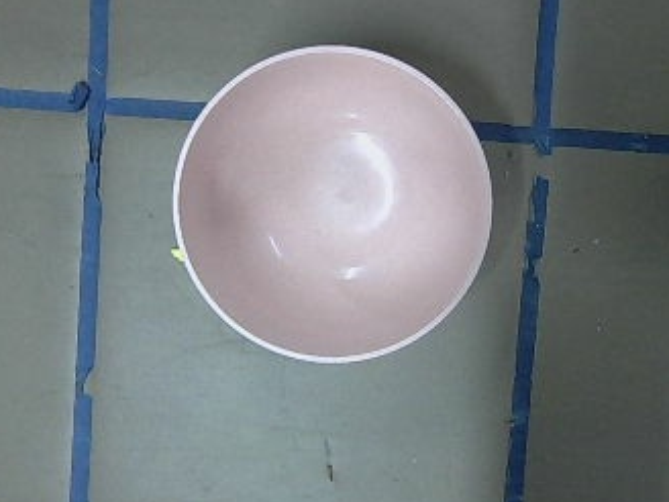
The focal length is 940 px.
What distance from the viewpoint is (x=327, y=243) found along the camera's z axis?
50.9 cm

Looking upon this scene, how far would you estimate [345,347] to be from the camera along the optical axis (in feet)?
1.524

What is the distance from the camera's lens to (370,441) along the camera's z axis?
1.741ft

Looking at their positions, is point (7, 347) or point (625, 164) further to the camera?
point (7, 347)

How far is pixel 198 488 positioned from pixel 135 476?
0.117 ft

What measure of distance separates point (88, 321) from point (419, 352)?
182mm

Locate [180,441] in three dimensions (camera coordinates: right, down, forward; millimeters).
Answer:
(-84, 105, 542)

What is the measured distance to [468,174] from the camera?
45.5 centimetres

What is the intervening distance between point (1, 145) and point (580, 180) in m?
0.312

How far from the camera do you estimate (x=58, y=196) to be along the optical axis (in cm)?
52.9

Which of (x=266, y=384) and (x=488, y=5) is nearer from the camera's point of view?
(x=488, y=5)

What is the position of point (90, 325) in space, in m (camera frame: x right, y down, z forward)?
(-0.132, 0.040, 0.538)

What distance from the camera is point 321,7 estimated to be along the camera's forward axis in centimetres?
49.9

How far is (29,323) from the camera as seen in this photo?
541mm

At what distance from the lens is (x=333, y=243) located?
20.02 inches

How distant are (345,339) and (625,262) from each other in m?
0.159

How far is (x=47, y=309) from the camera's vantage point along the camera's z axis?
53.9 cm

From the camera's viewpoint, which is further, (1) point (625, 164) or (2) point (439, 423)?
(2) point (439, 423)

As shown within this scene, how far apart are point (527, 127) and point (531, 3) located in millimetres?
66

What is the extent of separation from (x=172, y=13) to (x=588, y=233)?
0.252 meters

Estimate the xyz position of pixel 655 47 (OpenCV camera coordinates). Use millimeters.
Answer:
(170, -108, 482)
